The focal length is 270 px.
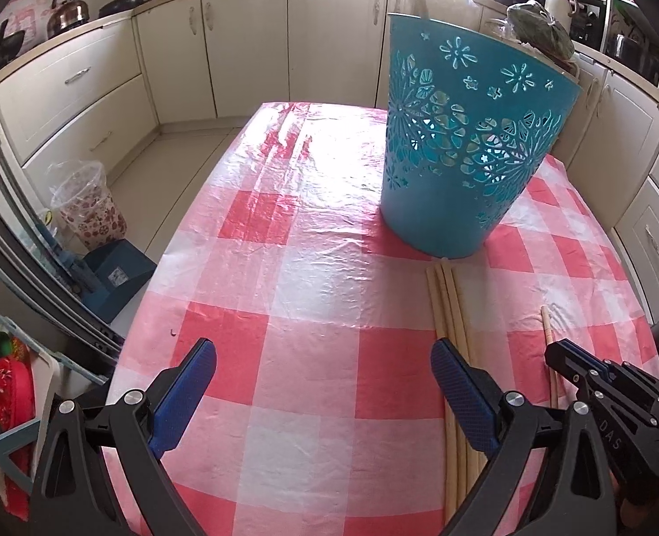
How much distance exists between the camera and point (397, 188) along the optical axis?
7.18 inches

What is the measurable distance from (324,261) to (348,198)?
0.238ft

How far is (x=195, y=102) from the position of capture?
1.021m

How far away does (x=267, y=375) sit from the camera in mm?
140

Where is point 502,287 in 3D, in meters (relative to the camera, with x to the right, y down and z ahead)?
(0.138, 0.016, 0.186)

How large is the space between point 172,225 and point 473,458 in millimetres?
943

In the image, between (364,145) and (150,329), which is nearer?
(150,329)

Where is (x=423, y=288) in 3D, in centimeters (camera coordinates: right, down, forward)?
(6.6, 1.4, 18.3)

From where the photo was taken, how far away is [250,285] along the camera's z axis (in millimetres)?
174

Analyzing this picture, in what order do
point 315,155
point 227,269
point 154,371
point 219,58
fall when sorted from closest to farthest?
point 154,371 < point 227,269 < point 315,155 < point 219,58

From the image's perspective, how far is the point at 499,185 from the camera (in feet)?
0.442

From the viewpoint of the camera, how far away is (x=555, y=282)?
0.190 metres

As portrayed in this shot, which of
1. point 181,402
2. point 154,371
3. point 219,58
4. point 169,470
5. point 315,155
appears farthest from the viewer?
point 219,58

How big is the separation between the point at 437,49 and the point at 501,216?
126mm

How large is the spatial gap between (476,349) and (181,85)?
143.6cm

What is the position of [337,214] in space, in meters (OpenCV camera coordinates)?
(0.007, -0.044, 0.219)

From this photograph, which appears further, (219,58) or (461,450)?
(219,58)

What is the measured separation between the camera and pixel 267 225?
20.7 cm

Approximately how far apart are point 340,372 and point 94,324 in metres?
0.612

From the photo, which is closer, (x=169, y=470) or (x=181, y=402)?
(x=181, y=402)

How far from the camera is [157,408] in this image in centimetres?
6.2

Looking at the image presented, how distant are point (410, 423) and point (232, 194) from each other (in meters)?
0.220

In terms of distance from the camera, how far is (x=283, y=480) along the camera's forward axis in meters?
0.105
